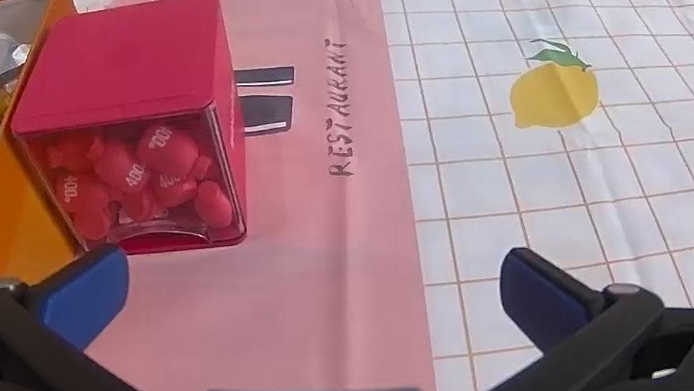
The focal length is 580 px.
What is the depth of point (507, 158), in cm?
39.3
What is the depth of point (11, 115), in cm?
29.5
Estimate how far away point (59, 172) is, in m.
0.31
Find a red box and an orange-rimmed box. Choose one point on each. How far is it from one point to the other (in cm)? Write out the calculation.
Red box: pixel (125, 117), depth ≈ 28.3 cm
Orange-rimmed box: pixel (14, 232), depth ≈ 27.5 cm
Gap in the image plane ≈ 8.9 cm
Depth gap = 28.3 - 27.5 = 0.8 cm
Distance = sqrt(gap in the image plane^2 + depth gap^2) = sqrt(8.9^2 + 0.8^2) = 8.9 cm
